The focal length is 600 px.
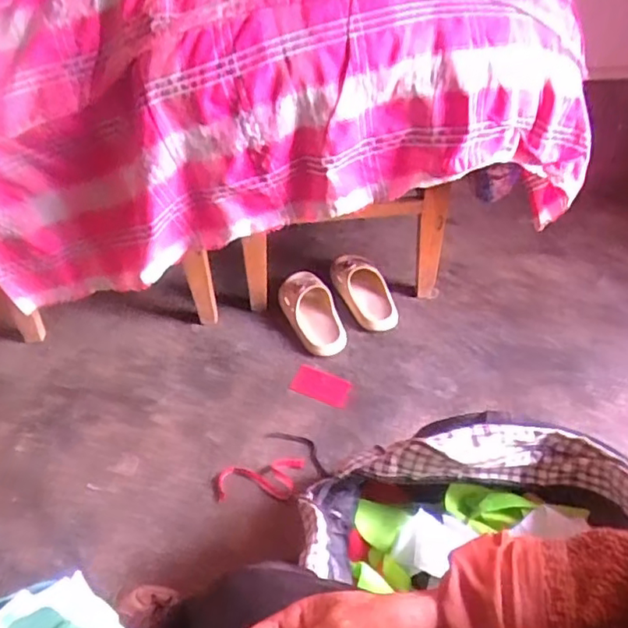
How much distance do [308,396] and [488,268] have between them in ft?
1.645

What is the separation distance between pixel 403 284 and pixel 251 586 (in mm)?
934

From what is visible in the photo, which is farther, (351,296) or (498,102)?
(351,296)

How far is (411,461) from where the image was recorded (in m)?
0.766

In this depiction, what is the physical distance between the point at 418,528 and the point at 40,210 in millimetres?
752

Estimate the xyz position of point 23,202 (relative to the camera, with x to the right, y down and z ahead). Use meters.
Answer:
(-0.463, -0.177, 0.963)

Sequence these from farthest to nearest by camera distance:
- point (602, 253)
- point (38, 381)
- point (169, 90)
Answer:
point (602, 253) > point (38, 381) > point (169, 90)

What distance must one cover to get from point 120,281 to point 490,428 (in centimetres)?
64.9

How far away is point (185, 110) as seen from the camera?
32.21 inches

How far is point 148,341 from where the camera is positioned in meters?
1.181

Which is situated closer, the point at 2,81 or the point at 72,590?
the point at 72,590

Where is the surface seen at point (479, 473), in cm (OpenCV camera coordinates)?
(21.7, 20.8, 79.0)

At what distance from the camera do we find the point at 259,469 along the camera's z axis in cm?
96.7

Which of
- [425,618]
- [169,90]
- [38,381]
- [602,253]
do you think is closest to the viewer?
[425,618]

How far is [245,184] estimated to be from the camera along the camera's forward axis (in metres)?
0.888

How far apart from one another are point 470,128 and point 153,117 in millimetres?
438

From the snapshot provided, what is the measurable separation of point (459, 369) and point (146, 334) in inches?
23.95

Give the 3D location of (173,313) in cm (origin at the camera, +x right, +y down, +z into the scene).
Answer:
(-28.5, -0.1, 122.2)

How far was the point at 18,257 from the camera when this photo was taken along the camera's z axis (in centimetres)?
102.7

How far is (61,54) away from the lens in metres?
0.848

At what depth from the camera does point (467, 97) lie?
0.830 meters

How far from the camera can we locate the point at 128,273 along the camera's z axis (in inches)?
40.18

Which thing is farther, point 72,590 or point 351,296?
point 351,296
